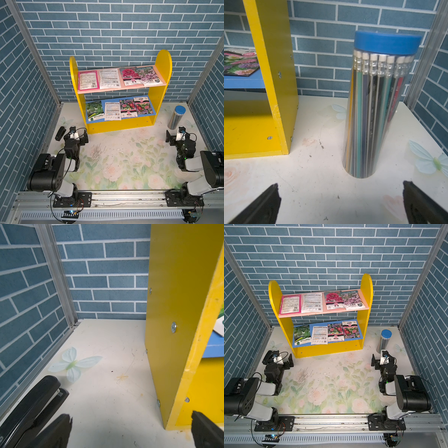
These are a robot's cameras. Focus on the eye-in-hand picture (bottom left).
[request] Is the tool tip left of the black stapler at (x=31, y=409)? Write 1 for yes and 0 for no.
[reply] 0
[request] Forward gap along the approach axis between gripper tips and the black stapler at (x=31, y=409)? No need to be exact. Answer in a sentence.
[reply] The remaining forward travel before the fingers are even with the black stapler at (x=31, y=409) is 6 centimetres.
